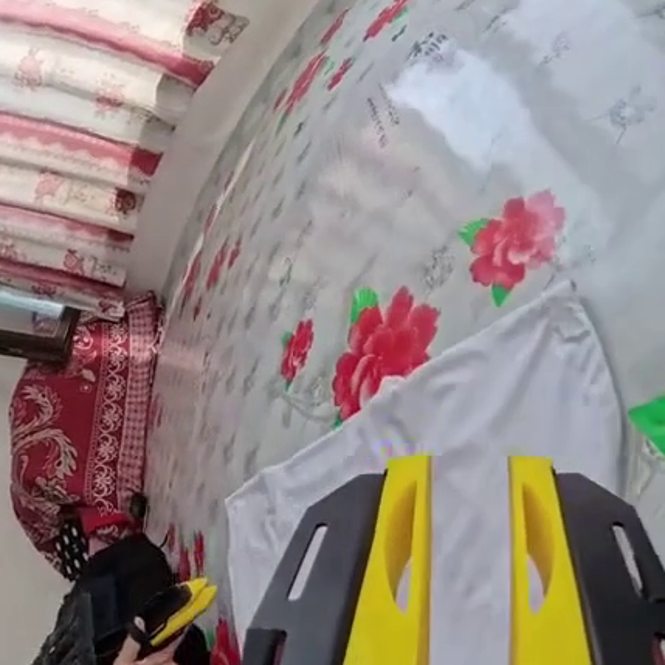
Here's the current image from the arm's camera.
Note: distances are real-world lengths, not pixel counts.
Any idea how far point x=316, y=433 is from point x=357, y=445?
8.7 cm
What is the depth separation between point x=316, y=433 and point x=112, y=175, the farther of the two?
113.5 cm
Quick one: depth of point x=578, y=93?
29.2 cm
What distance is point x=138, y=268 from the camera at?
197.4 cm
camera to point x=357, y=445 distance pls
37.4 cm
